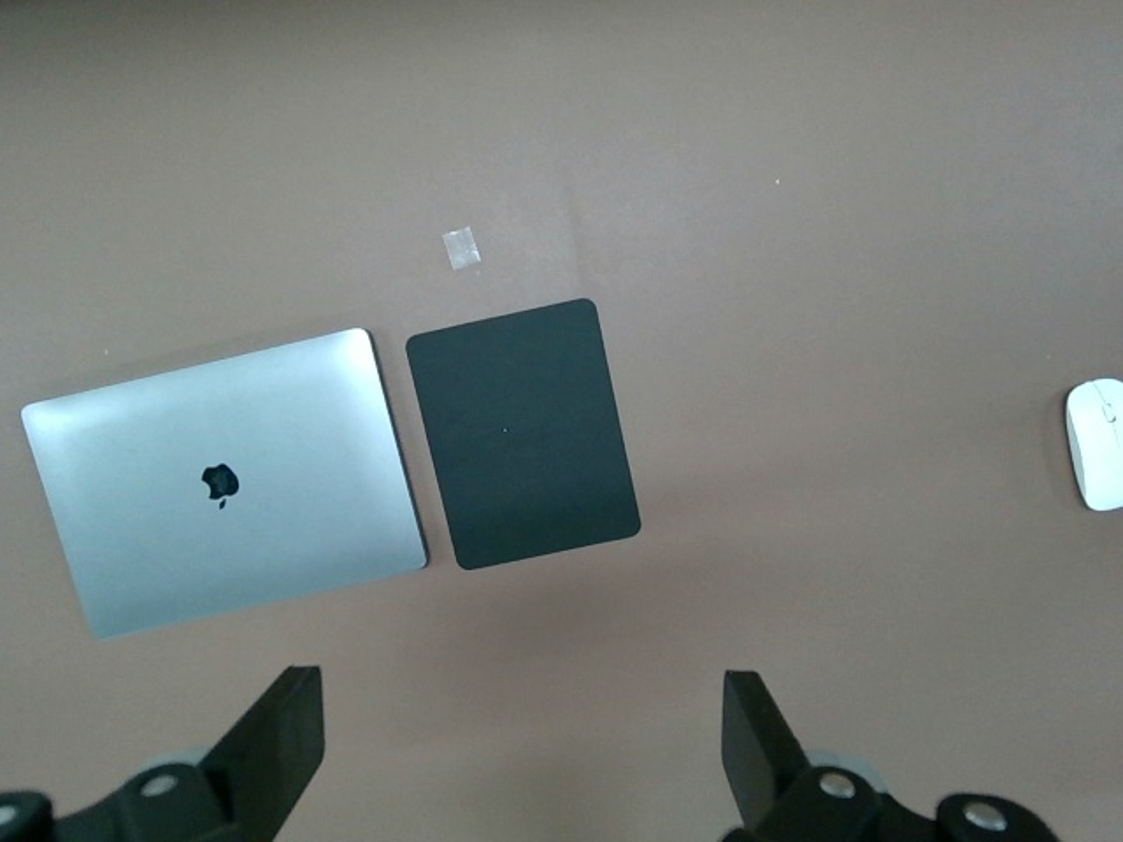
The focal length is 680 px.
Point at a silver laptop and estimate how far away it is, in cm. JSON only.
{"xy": [232, 483], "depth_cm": 57.6}
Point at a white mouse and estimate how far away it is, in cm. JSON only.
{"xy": [1097, 399], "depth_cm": 56.2}
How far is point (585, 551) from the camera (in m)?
0.592
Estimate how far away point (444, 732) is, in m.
0.612
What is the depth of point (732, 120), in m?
0.551
